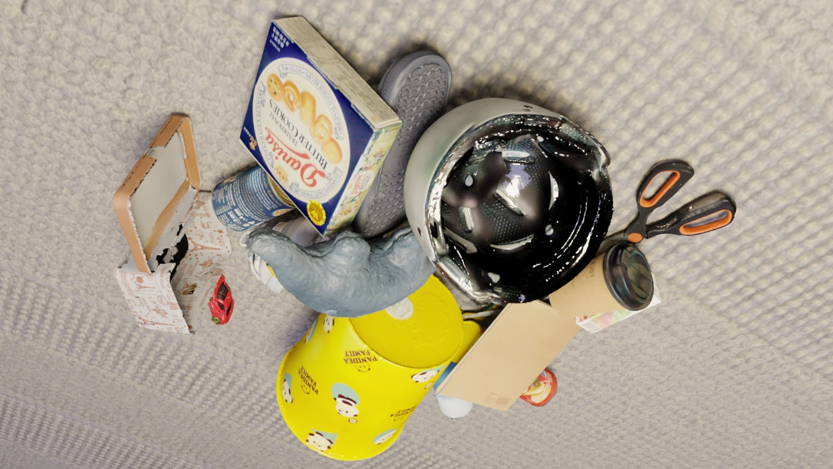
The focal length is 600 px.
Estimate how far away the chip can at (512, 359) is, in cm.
99.5
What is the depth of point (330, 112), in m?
0.665
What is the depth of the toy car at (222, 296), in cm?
100.3
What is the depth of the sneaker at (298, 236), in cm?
84.3
